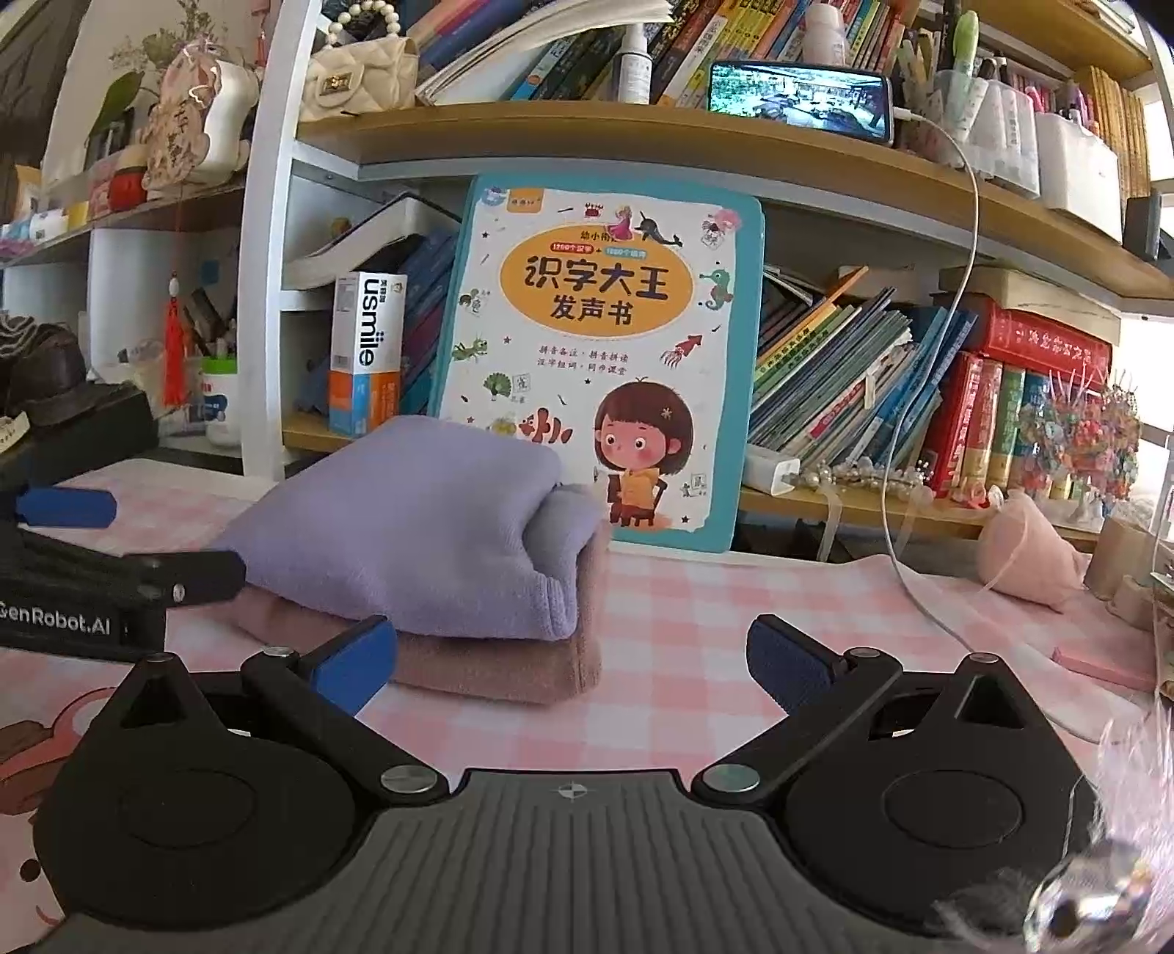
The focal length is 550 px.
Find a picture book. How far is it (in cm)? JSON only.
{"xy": [601, 336], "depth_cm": 39.2}
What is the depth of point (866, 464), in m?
0.428
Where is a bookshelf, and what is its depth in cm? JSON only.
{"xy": [748, 153], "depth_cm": 36.4}
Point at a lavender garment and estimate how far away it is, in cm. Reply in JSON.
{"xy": [446, 528], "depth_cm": 26.1}
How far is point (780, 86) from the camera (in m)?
0.325
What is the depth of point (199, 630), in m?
0.227
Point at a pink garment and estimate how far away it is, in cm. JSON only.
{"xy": [1025, 561], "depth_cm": 30.4}
